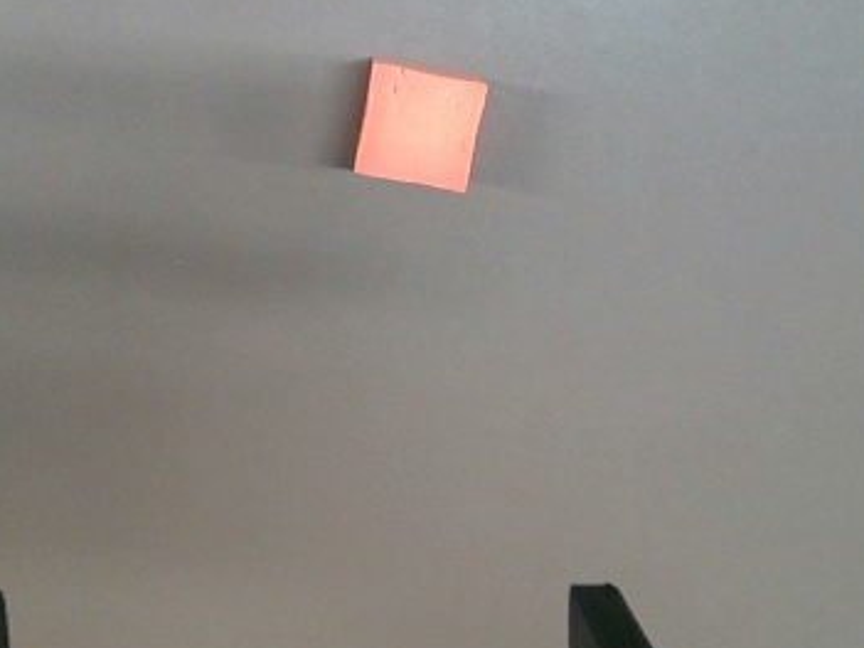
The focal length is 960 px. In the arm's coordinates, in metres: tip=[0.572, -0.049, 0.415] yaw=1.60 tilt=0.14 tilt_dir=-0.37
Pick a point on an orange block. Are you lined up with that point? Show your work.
Orange block: at (422, 114)
Going straight down, the gripper lands at: (365, 185)
Error right in the image ≈ 0.032 m
Error up in the image ≈ 0.048 m
Image right, in the arm's axes = (cos(yaw), sin(yaw)) = (cos(1.60), sin(1.60)) = (-0.029, 1.000)
Image up, in the arm's axes = (-sin(yaw), cos(yaw)) = (-1.000, -0.029)
Move = error right × image right + error up × image up = 0.032 × (-0.029, 1.000) + 0.048 × (-1.000, -0.029) = (-0.049, 0.031) m
Target = tip + move = (0.572, -0.049) + (-0.049, 0.031) = (0.523, -0.018) m
Length of the move = √((-0.049)² + 0.031²) = 0.058 m
Lined up (within 0.02 m)? 0.058 ≥ 0.02, so no
